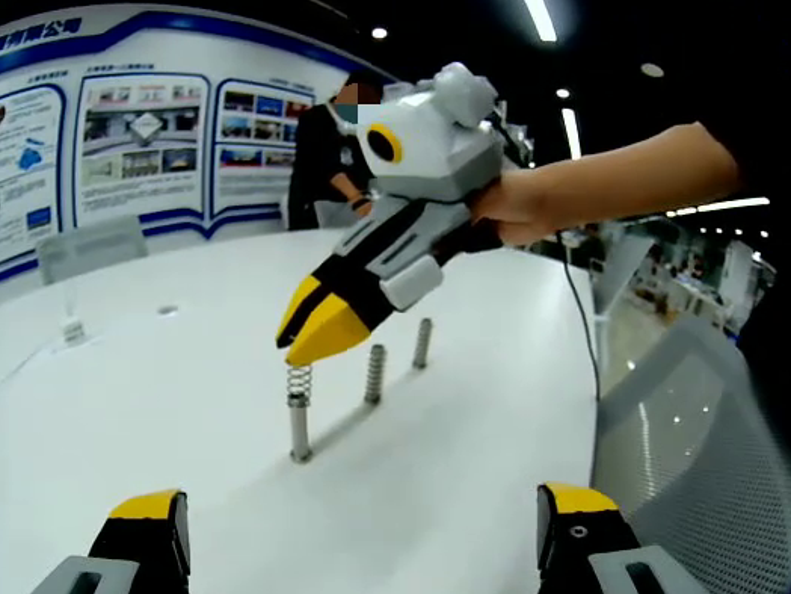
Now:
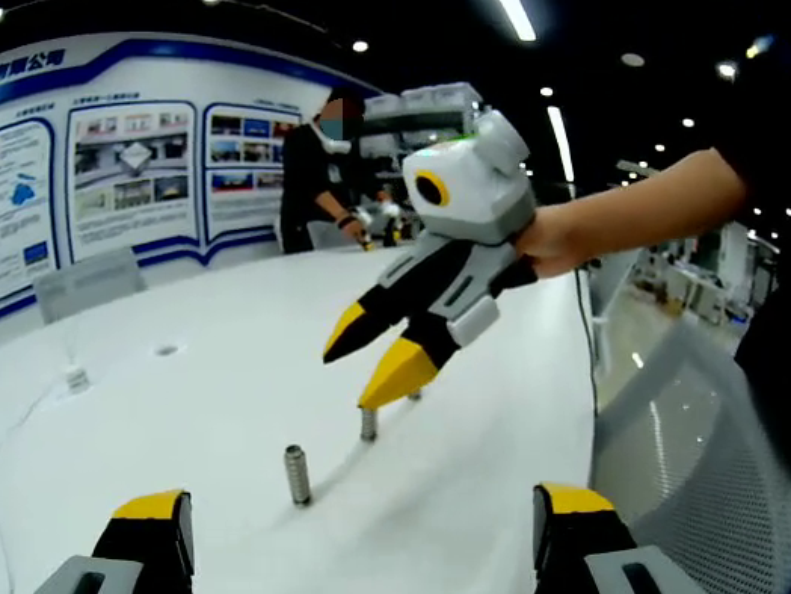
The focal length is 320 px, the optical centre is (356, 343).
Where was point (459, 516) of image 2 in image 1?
[459, 483]
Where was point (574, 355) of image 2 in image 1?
[574, 345]
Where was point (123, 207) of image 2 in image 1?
[130, 176]
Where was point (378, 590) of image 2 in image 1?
[373, 554]
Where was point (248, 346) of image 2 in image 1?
[249, 311]
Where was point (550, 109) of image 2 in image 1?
[564, 111]
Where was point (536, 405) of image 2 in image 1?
[536, 386]
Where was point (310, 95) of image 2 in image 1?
[326, 78]
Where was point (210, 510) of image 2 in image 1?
[201, 463]
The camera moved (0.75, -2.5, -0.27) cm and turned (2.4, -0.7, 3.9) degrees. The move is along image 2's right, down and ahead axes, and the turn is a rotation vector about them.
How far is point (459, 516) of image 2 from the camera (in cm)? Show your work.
Same point in image 1: (459, 483)
Lens distortion: too large to triangulate
Depth ≈ 21.4 cm
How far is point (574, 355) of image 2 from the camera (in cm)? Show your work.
Same point in image 1: (574, 345)
Lens distortion: too large to triangulate
Depth ≈ 45.6 cm
